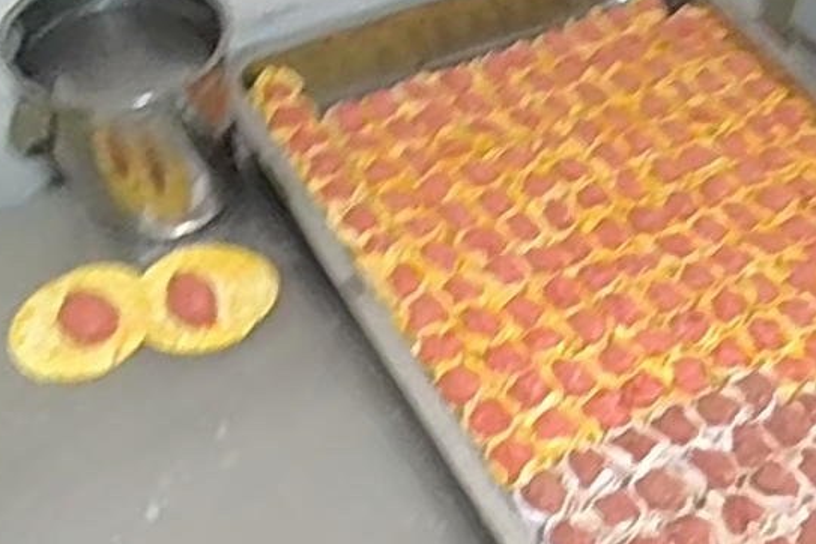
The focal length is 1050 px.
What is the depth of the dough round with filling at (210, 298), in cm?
68.1
